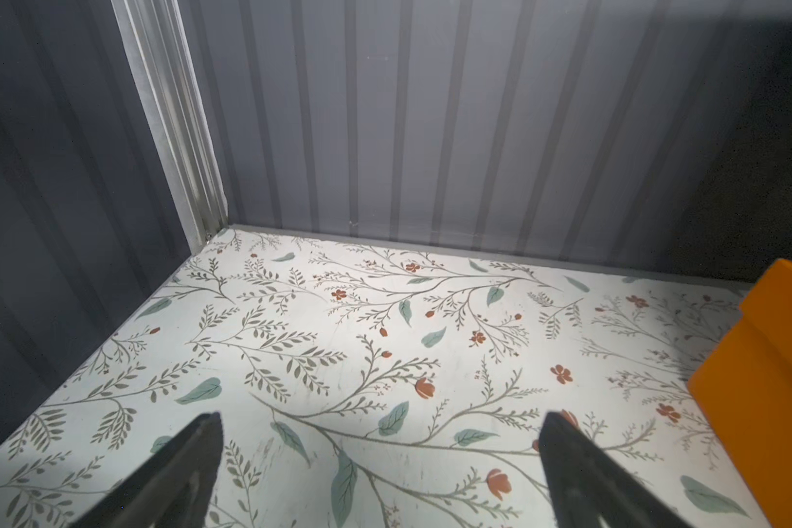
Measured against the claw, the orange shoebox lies right.
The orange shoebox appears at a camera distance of 22.7 centimetres.
